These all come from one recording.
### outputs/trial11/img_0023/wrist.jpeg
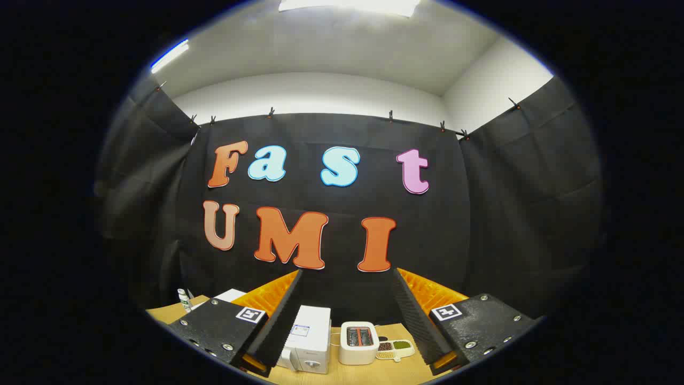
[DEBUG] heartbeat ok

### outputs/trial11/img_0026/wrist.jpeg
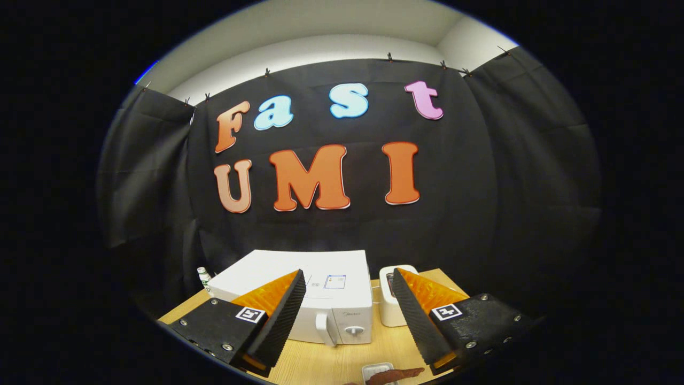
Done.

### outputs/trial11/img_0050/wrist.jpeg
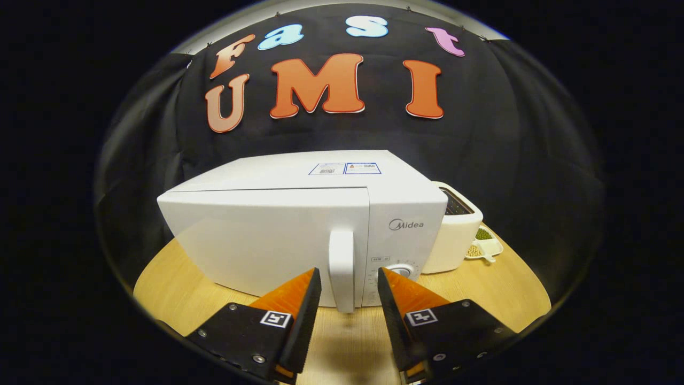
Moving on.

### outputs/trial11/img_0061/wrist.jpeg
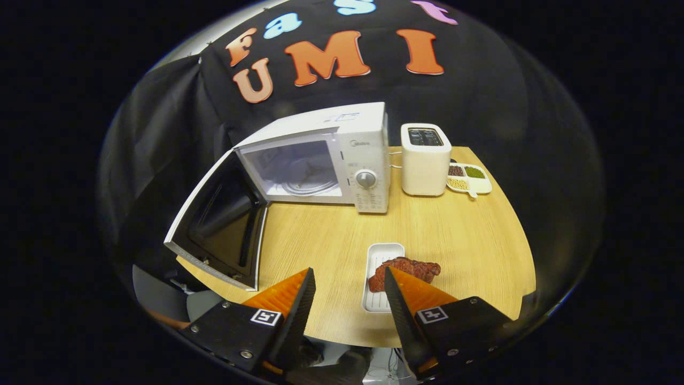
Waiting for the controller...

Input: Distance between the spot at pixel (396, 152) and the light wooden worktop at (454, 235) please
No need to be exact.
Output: 42 cm
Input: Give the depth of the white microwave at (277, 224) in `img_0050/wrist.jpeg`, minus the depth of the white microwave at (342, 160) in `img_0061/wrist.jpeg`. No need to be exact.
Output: -21 cm
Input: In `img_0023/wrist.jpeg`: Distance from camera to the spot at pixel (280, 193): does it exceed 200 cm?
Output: no
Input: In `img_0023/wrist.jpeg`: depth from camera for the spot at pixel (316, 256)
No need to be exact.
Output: 74 cm
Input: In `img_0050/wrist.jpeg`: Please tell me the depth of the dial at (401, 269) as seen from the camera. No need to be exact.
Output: 18 cm
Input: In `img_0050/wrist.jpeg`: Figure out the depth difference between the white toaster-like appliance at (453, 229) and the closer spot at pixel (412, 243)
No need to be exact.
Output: 9 cm
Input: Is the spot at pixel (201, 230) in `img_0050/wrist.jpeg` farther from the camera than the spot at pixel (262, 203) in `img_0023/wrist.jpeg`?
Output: no
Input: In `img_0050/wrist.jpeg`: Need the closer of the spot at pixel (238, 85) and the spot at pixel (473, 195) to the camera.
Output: the spot at pixel (238, 85)
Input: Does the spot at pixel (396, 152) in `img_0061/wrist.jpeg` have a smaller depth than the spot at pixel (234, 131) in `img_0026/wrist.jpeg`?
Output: yes
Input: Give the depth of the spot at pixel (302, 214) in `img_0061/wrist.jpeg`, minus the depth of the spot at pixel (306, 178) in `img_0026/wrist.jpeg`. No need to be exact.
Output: -24 cm
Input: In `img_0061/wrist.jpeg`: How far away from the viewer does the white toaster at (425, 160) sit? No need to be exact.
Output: 37 cm
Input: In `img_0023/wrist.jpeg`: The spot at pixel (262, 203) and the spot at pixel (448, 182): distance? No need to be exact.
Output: 100 cm
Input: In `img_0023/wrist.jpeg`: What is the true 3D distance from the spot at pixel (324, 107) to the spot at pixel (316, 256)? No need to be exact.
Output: 177 cm
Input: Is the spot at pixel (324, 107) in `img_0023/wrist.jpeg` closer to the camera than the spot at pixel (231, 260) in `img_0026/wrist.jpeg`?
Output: no
